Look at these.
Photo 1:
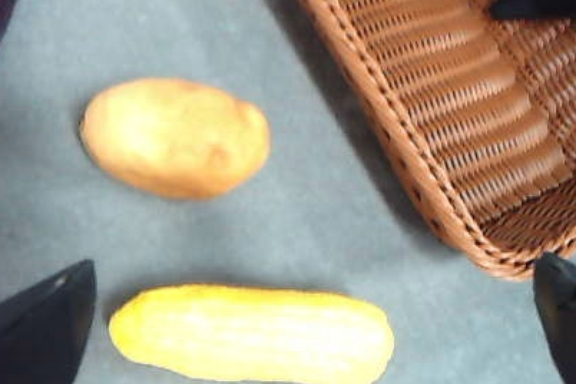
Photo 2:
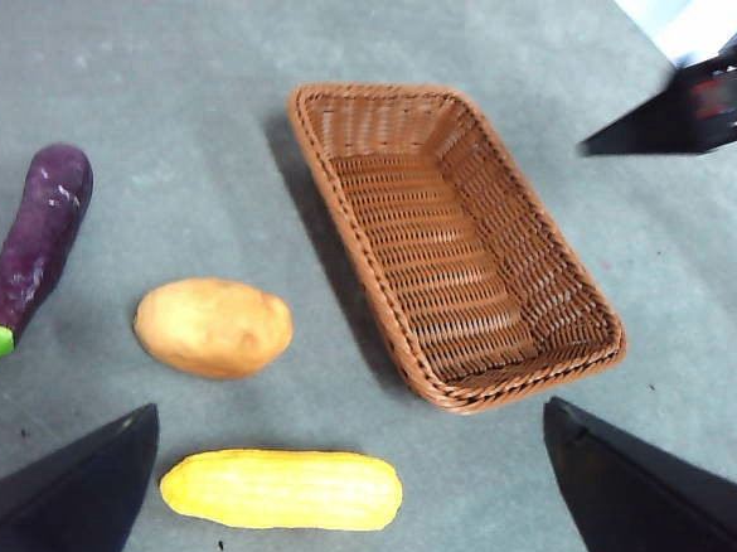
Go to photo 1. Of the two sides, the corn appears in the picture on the left.
